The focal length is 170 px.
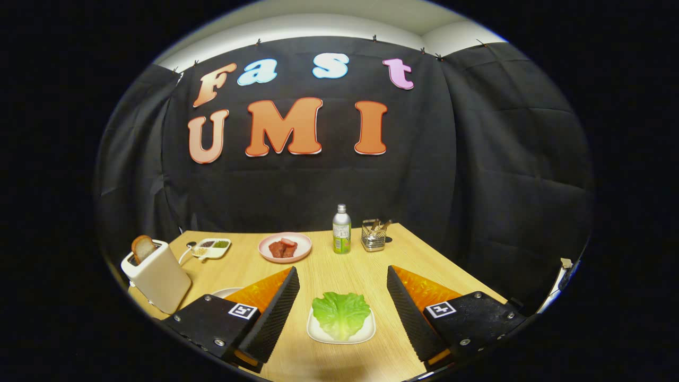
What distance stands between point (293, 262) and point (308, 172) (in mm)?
447

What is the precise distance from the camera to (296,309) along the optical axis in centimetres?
31.5

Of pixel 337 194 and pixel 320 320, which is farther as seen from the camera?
pixel 337 194

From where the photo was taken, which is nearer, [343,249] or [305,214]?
[343,249]

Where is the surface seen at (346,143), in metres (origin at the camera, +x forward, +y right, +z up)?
(0.731, 0.006, 0.275)

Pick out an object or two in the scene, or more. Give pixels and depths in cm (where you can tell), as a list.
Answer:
- small white tray (318, 332)
- metal mesh holder (373, 235)
- small white divided dish (212, 248): 51.7 cm
- green-labelled bottle (341, 229): 54.9 cm
- pink plate (284, 259): 50.2 cm
- white toaster (157, 275)

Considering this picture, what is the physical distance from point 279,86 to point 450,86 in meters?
0.886

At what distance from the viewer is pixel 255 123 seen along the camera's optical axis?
0.667 metres

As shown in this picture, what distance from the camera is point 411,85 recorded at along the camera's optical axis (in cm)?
65.9

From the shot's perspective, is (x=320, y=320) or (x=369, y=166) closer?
(x=320, y=320)

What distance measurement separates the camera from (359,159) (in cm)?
75.5

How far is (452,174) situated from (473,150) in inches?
7.39

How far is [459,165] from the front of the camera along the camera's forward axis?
0.744 meters

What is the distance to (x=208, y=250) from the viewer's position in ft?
1.636

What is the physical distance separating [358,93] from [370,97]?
6.0 cm

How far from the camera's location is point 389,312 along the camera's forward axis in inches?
11.74

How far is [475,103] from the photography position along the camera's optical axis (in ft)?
1.766

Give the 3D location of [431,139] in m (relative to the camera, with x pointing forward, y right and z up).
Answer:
(0.732, 0.421, 0.329)
